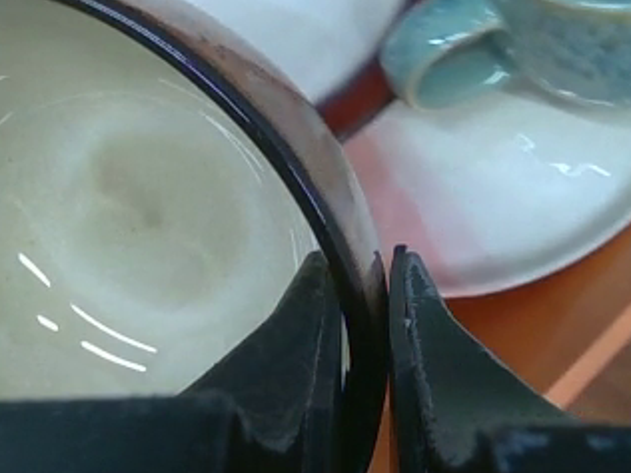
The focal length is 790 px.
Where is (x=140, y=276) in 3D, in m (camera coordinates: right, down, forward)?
(-0.040, 0.009, 0.184)

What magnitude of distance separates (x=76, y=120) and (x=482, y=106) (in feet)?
0.529

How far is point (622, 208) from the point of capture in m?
0.268

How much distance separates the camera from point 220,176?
172 mm

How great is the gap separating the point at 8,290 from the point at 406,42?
0.432ft

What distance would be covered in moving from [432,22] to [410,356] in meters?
0.161

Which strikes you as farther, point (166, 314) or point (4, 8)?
point (166, 314)

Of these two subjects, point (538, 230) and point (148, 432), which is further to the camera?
point (538, 230)

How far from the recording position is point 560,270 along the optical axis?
280mm

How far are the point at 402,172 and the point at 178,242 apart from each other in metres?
0.125

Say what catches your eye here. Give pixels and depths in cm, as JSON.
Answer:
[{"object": "cream-lined bowl", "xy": [20, 196], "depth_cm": 17.5}]

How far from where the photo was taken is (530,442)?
1.31 inches

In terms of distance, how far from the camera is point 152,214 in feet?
0.586

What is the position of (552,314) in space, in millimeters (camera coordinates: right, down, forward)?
(80, 26, 265)

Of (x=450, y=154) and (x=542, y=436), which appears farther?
(x=450, y=154)

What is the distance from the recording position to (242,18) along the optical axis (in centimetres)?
27.2

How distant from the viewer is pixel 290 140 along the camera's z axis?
113mm

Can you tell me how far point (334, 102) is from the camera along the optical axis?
0.276 metres
